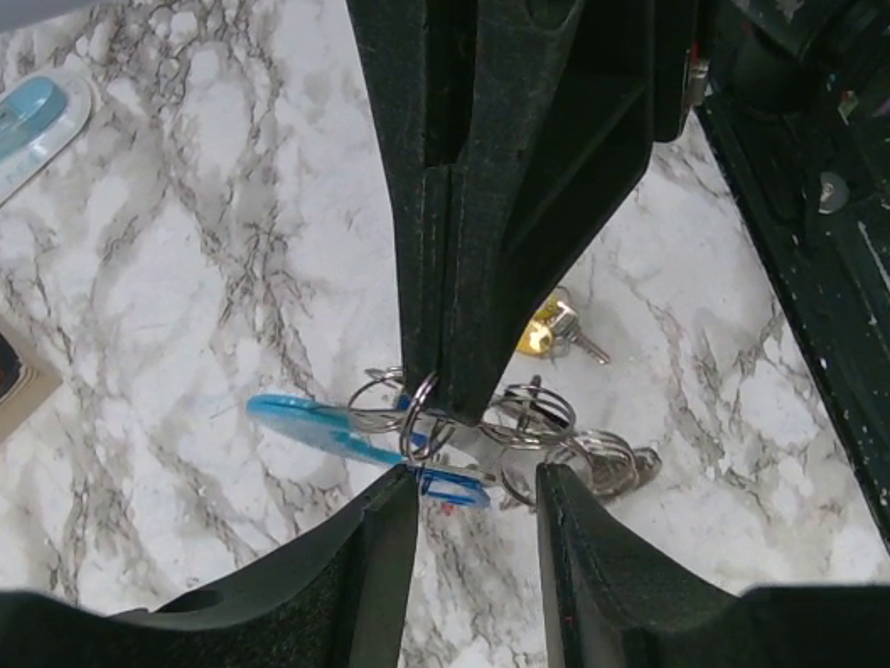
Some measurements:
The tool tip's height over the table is 0.270 meters.
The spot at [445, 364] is 0.293 meters above the table.
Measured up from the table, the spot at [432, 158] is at 0.315 meters.
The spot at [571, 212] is 0.280 meters above the table.
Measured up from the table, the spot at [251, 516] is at 0.000 meters.
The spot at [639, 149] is 0.281 meters above the table.
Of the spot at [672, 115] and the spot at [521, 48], the spot at [672, 115] is lower.
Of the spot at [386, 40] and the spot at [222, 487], the spot at [386, 40] is higher.
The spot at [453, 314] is 0.300 meters above the table.
